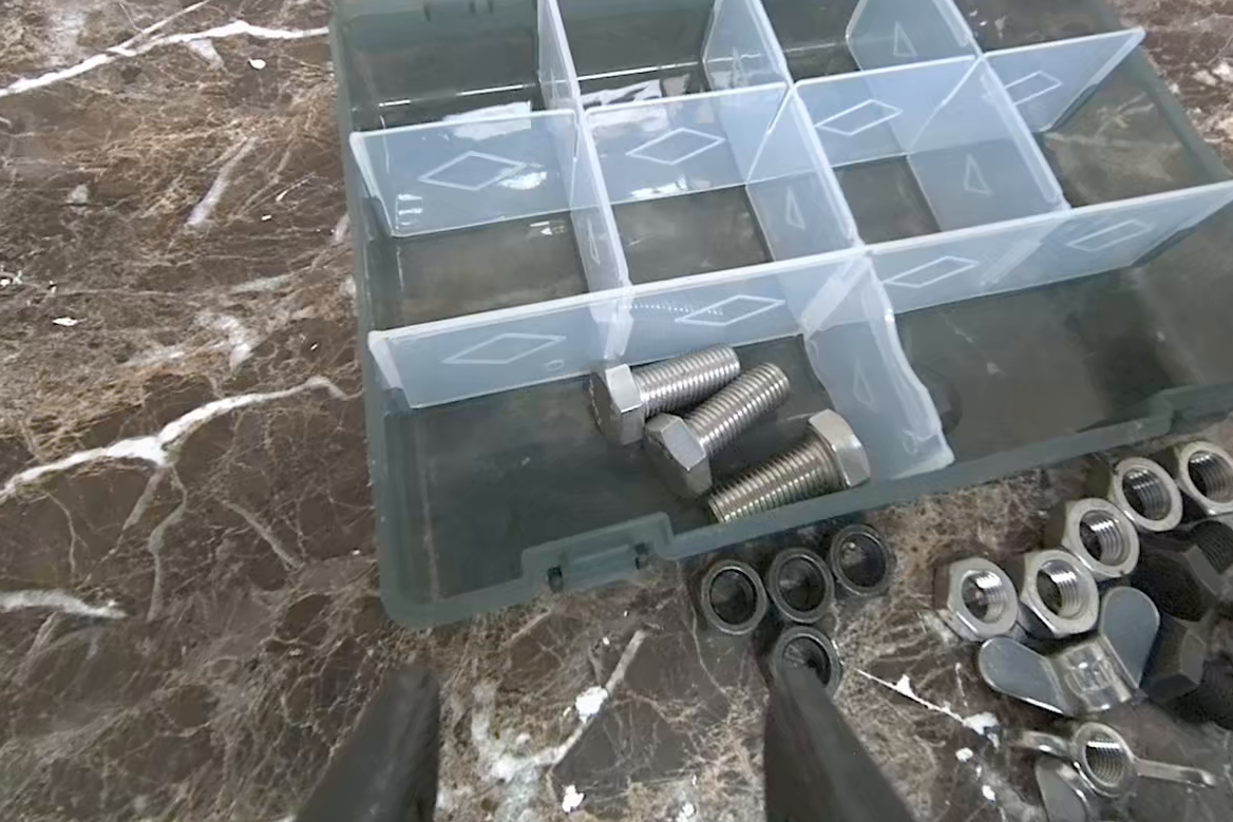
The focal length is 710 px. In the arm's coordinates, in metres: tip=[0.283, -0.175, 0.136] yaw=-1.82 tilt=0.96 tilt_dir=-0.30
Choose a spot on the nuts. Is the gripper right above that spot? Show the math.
Nuts: pixel (1050, 586)
Where the gripper would land: (556, 718)
Gap right in the picture ≈ 0.159 m
Gap up in the picture ≈ 0.034 m
Picture right, in the arm's axes = (cos(yaw), sin(yaw)) = (cos(-1.82), sin(-1.82)) = (-0.247, -0.969)
Picture up, in the arm's axes = (-sin(yaw), cos(yaw)) = (0.969, -0.247)
Move = gap right × picture right + gap up × picture up = 0.159 × (-0.247, -0.969) + 0.034 × (0.969, -0.247) = (-0.006, -0.162) m
Goal = tip + move = (0.283, -0.175) + (-0.006, -0.162) = (0.277, -0.337) m
Distance to move = √((-0.006)² + (-0.162)²) = 0.162 m
Lined up (within 0.02 m)? 0.162 ≥ 0.02, so no
